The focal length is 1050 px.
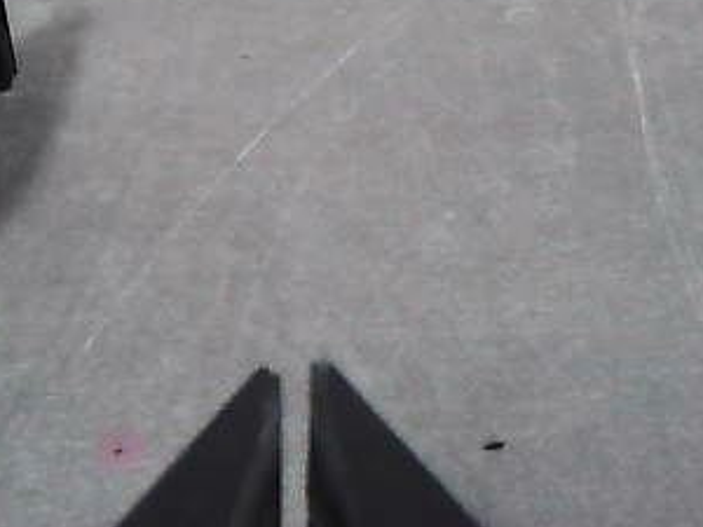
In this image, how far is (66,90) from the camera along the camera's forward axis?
0.37 m

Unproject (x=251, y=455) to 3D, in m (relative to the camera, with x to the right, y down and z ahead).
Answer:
(-0.009, 0.018, 0.100)

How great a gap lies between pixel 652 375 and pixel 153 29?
22.9 centimetres

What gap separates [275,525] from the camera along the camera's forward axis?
113 mm

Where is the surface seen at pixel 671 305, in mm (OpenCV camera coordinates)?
(87, 11, 297)

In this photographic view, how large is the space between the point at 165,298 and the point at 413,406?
7.6cm

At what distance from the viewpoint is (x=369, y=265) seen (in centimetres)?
30.5

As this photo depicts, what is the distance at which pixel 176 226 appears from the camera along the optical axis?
31.5 cm

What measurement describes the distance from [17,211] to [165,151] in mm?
53

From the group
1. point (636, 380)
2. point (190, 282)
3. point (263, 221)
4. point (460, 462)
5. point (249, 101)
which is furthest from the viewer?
point (249, 101)

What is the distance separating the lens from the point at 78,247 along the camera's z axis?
306mm

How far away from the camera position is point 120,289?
11.57 inches

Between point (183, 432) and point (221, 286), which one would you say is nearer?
point (183, 432)

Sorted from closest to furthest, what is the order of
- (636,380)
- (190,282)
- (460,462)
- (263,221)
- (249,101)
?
(460,462) → (636,380) → (190,282) → (263,221) → (249,101)

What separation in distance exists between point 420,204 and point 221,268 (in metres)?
0.07

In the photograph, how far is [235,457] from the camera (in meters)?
0.10

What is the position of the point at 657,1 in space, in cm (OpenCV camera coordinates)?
(12.4, -10.7, 42.9)

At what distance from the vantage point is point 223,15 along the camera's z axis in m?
0.41

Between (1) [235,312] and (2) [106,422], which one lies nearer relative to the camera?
(2) [106,422]

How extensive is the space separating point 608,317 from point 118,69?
0.644 ft

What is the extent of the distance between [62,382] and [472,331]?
10.8cm

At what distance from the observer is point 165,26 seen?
402 millimetres

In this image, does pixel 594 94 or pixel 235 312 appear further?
pixel 594 94
